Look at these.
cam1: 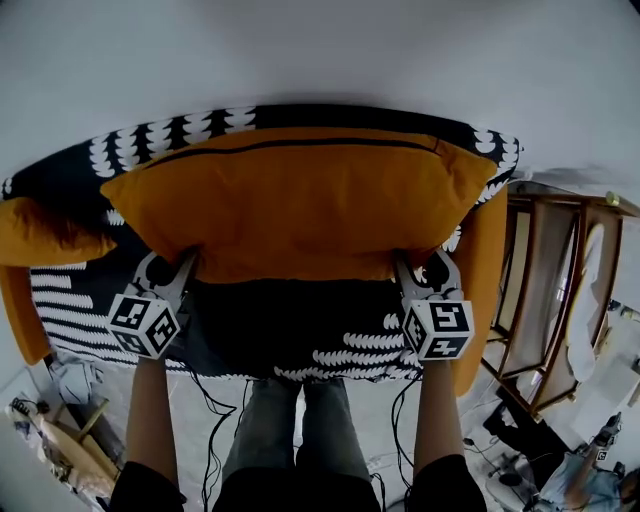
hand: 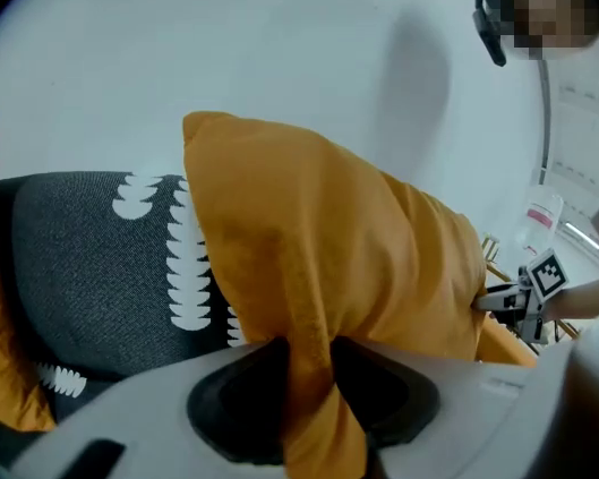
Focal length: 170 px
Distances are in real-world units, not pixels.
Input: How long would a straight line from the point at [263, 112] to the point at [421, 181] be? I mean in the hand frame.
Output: 349 millimetres
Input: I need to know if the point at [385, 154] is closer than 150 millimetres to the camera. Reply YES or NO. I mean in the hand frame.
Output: NO
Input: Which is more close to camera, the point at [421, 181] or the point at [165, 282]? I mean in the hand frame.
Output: the point at [165, 282]
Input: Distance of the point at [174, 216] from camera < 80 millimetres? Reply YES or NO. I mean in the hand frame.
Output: NO
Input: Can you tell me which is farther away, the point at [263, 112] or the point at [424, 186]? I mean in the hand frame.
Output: the point at [424, 186]
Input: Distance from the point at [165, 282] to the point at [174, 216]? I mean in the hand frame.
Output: 68 millimetres
